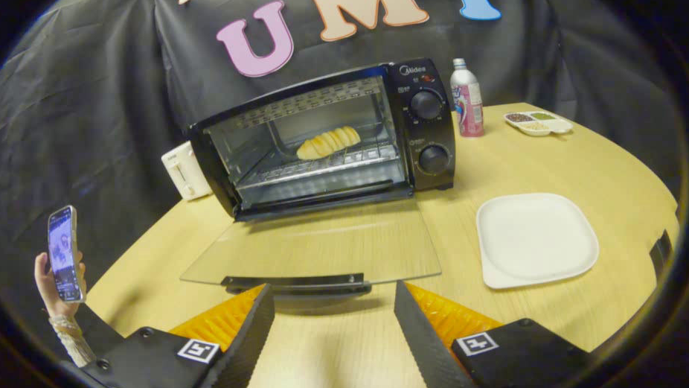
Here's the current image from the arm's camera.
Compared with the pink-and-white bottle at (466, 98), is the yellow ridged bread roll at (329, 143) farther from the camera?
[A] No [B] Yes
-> [A]
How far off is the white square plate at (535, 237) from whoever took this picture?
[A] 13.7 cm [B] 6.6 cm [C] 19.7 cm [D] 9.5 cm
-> [C]
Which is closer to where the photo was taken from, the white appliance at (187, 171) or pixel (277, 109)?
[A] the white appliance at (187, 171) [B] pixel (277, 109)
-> [B]
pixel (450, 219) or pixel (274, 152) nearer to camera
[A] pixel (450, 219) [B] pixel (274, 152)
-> [A]
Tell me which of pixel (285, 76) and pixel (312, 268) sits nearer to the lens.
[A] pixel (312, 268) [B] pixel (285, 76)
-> [A]
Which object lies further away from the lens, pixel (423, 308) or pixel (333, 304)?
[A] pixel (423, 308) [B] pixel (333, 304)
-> [B]
